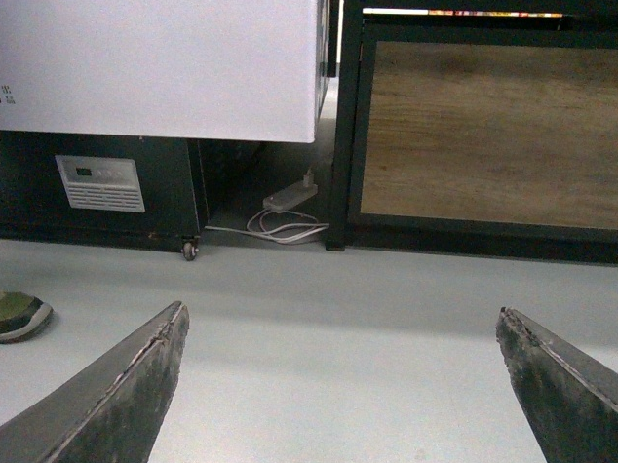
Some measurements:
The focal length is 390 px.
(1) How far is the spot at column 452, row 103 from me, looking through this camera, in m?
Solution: Its depth is about 0.858 m.
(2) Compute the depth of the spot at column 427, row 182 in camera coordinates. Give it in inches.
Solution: 37.4 in, roughly.
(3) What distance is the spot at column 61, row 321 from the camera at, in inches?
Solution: 32.9 in or so.
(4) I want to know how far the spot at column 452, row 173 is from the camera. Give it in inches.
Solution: Maybe 36.7 in.
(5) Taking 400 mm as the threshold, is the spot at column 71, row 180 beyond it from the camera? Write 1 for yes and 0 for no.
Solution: 1
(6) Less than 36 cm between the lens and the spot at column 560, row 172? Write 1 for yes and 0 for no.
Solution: 0
